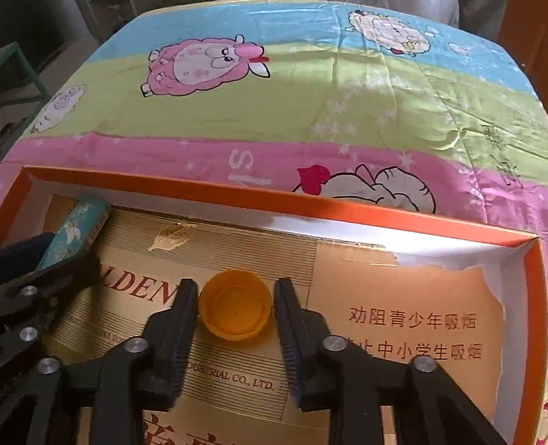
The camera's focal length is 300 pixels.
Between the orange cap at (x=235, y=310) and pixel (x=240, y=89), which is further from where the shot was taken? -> Pixel (x=240, y=89)
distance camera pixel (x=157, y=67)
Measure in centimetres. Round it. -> Approximately 24 cm
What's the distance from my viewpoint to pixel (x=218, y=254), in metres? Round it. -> Approximately 0.14 m
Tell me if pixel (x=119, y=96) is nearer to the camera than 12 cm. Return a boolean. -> False
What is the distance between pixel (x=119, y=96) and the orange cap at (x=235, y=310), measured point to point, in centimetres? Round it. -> Approximately 22 cm
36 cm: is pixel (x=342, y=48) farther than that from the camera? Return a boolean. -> False
